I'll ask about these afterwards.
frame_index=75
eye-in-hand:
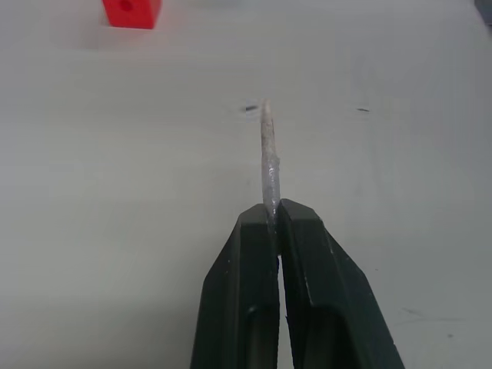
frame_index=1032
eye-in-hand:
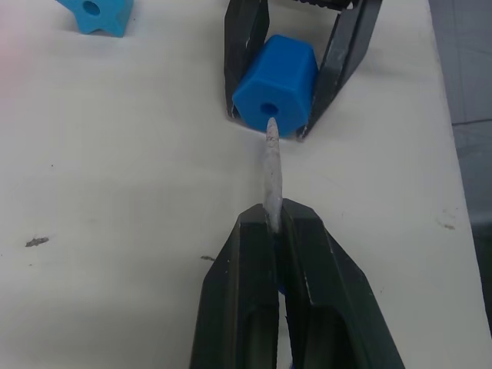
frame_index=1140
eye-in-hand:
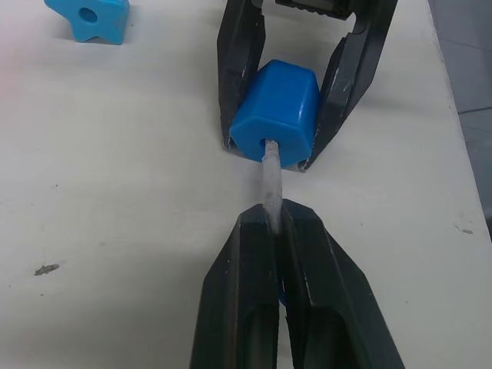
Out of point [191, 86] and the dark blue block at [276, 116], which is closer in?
the dark blue block at [276, 116]
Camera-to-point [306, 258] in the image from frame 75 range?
0.066 m
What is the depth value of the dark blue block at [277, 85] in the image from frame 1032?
0.111 m
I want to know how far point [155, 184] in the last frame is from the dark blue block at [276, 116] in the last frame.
0.052 m
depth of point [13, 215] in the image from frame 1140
0.106 m
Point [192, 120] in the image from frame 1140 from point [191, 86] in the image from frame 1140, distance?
0.020 m
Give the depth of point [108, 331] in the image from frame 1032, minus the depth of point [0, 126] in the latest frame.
-0.027 m
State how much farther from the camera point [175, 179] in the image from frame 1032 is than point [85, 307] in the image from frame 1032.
0.023 m
